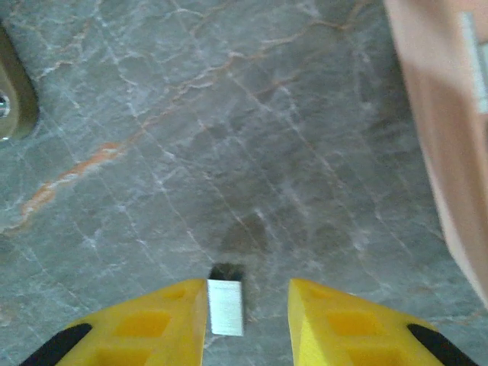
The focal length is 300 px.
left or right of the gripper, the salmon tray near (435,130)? right
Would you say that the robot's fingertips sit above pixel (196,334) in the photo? yes
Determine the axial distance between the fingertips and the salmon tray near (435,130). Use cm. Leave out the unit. 1.6
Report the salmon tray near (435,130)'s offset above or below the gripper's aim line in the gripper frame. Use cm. 4.8 up
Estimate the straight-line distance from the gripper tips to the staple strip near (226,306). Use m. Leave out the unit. 0.023
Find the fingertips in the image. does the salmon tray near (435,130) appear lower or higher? higher
